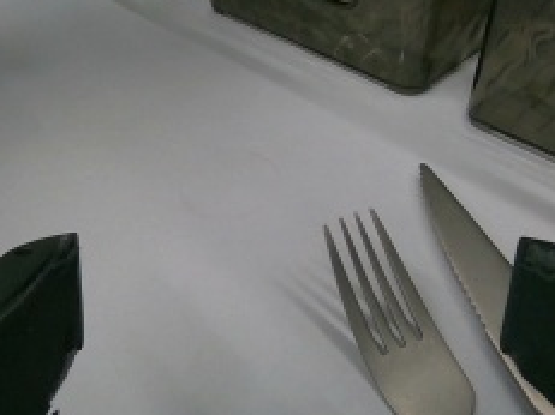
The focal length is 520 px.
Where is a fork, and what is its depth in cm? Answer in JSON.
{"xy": [421, 382], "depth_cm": 13.8}
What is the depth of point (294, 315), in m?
0.158
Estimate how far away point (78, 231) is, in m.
0.195
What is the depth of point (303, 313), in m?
0.158
